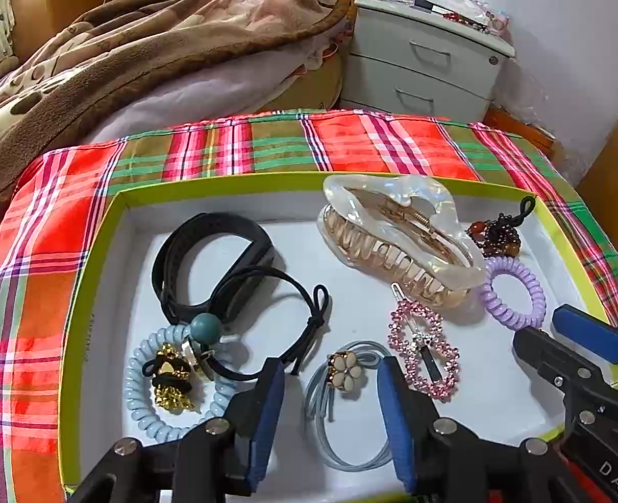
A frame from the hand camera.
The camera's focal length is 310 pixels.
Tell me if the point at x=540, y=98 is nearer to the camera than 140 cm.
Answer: Yes
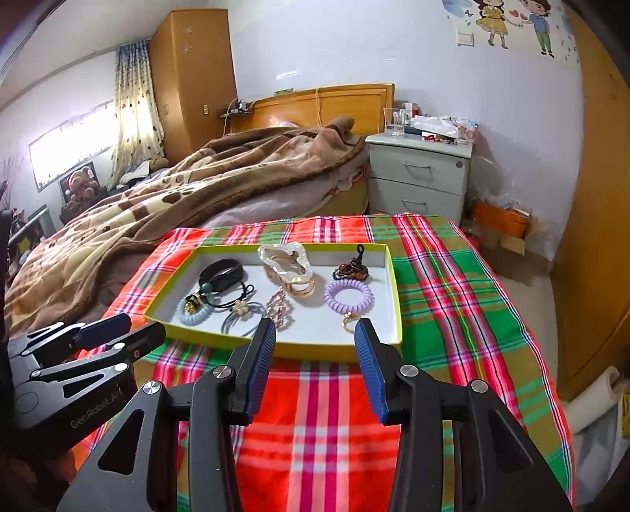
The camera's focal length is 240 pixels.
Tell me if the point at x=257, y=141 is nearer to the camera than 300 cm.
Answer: Yes
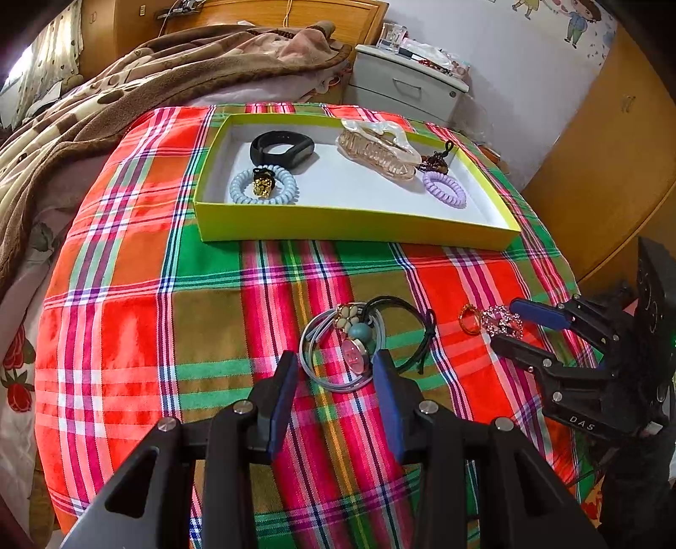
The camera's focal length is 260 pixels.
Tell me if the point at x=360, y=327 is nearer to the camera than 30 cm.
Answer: Yes
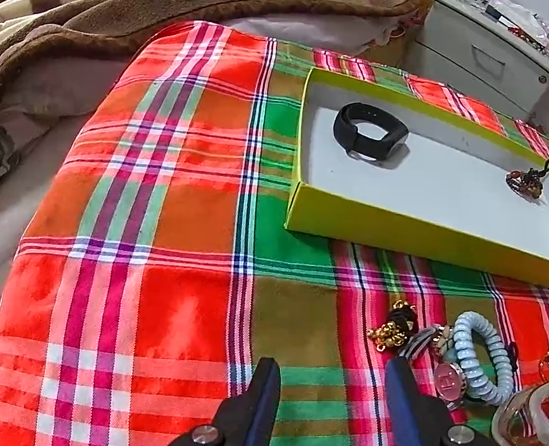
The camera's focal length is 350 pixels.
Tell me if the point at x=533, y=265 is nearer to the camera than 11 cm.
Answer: No
